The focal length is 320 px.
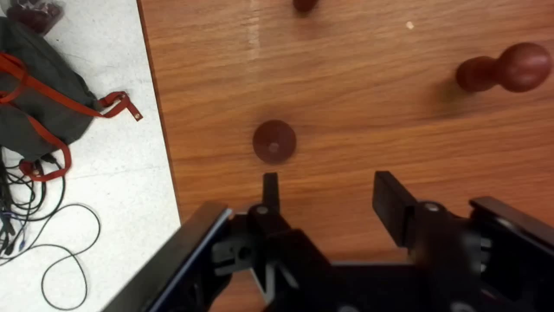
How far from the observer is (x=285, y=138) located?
228 millimetres

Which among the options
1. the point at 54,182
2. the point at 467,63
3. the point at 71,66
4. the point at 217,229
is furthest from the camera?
the point at 54,182

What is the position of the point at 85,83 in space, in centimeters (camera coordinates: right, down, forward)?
(-58.1, -22.0, 95.9)

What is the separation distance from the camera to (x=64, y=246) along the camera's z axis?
106.5cm

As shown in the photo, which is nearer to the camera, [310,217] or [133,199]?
[310,217]

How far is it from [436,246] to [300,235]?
40 millimetres

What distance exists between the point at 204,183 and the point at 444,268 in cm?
19.4

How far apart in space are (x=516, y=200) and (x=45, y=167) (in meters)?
1.20

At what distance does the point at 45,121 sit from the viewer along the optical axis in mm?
910

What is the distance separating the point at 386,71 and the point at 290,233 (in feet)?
0.56

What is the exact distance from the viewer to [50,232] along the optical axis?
1.06 m

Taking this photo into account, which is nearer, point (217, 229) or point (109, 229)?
point (217, 229)

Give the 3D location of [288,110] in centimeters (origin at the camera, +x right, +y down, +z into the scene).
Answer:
(0.8, -3.5, 23.8)

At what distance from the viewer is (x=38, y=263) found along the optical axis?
107.7 cm

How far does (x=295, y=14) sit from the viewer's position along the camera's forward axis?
0.23 metres

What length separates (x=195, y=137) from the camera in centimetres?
24.3

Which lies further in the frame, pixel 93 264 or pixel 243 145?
pixel 93 264

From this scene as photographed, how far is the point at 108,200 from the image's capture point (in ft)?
3.41

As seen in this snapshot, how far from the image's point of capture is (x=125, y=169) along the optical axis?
40.24 inches

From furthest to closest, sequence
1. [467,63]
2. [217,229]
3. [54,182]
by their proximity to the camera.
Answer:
[54,182] > [467,63] > [217,229]

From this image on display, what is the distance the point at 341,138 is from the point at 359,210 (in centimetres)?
6.0

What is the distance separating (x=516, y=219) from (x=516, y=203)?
168mm

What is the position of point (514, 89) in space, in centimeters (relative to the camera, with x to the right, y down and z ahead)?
(13.5, -3.9, 18.1)
